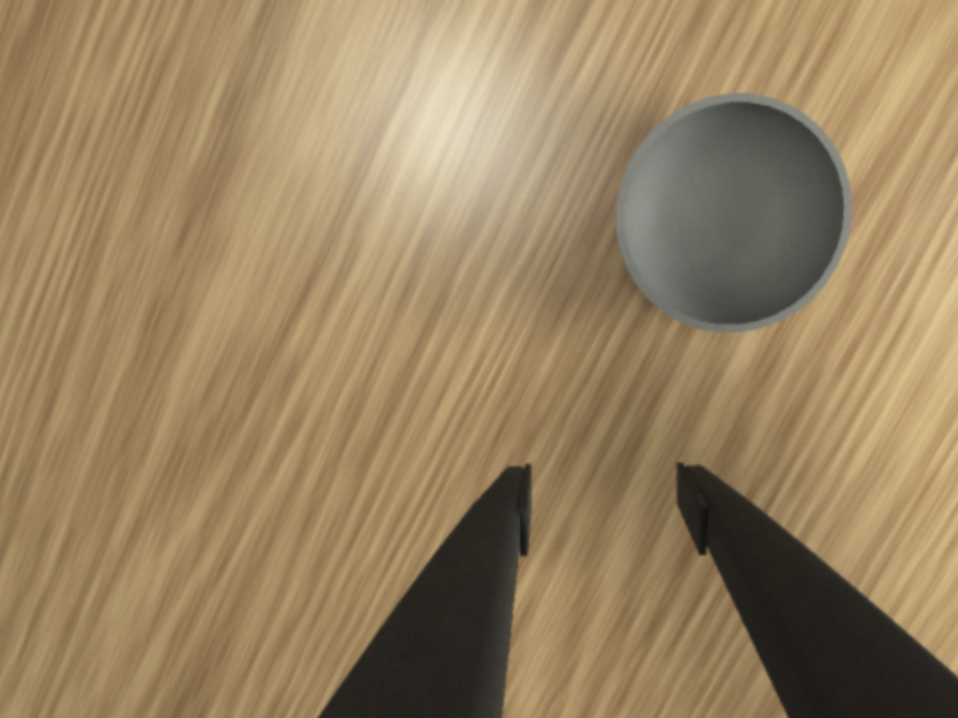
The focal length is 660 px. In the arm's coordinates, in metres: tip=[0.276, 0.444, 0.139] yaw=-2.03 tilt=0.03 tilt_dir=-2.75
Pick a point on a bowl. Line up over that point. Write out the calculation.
Bowl: at (733, 213)
Where the gripper would land: (571, 350)
Gap right in the image ≈ 0.064 m
Gap up in the image ≈ 0.055 m
Image right, in the arm's axes = (cos(yaw), sin(yaw)) = (cos(-2.03), sin(-2.03)) = (-0.443, -0.896)
Image up, in the arm's axes = (-sin(yaw), cos(yaw)) = (0.896, -0.443)
Move = gap right × image right + gap up × image up = 0.064 × (-0.443, -0.896) + 0.055 × (0.896, -0.443) = (0.021, -0.082) m
Goal = tip + move = (0.276, 0.444) + (0.021, -0.082) = (0.297, 0.362) m
Length of the move = √(0.021² + (-0.082)²) = 0.085 m
Lined up before moving (within 0.02 m)? 0.085 ≥ 0.02, so no
